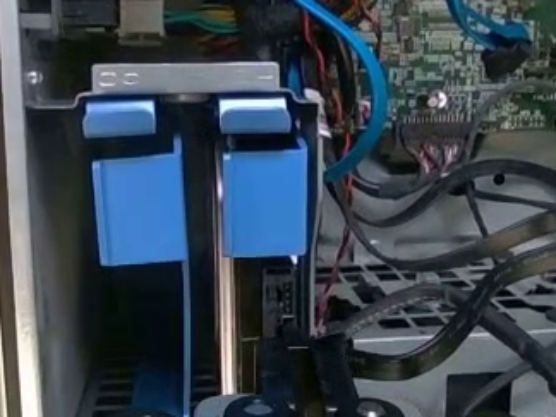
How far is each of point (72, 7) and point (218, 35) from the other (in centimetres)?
7.5

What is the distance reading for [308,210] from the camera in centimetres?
17.0

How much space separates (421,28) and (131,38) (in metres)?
0.148

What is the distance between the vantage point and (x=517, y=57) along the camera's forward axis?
11.95 inches

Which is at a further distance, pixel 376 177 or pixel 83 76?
pixel 376 177

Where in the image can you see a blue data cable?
[356, 47]

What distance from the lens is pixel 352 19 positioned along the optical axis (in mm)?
241

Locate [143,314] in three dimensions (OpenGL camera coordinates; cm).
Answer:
(-6.1, -4.8, -31.0)

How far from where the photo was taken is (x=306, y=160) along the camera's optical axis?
0.165m

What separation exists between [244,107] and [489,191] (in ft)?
0.684

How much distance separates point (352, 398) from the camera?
12.1cm

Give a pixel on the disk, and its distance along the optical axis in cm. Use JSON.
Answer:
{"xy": [253, 313], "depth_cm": 17.7}

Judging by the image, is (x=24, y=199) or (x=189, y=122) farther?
(x=189, y=122)

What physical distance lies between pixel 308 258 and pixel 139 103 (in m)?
0.058

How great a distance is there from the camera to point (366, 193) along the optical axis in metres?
0.314

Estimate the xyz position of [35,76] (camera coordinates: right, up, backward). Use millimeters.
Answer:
(-55, 30, -151)

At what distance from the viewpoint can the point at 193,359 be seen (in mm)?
218

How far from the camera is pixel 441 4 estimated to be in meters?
0.300

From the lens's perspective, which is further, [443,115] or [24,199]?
[443,115]
